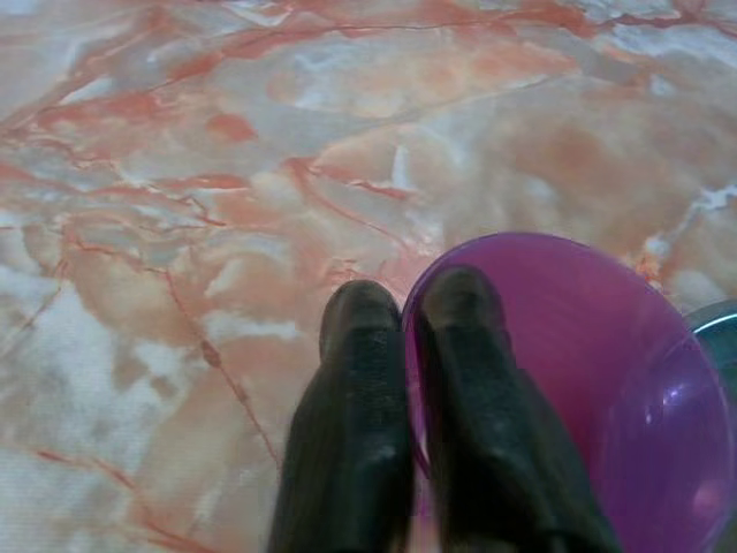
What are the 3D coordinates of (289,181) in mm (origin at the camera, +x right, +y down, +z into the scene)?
(-41, -46, 230)

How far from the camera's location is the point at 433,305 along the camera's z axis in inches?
3.52

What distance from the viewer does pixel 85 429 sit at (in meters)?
0.161

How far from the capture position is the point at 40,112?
0.239 m

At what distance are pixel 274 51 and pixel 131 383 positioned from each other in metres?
0.214

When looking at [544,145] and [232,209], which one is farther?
[544,145]

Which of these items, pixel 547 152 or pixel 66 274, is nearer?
pixel 66 274

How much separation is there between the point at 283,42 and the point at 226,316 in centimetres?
19.3

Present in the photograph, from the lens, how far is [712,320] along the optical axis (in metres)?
0.173

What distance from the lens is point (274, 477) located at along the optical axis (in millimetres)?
159

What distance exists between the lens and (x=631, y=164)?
26.3 centimetres

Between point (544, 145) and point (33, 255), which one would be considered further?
point (544, 145)

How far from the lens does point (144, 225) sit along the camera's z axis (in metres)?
0.208

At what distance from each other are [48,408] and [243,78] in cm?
19.7

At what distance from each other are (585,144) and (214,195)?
8.18 inches

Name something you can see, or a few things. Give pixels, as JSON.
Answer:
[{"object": "cup wall", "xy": [576, 357]}]

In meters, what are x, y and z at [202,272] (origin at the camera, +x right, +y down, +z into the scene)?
(-0.073, -0.001, 0.198)

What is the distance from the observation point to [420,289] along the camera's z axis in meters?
0.103
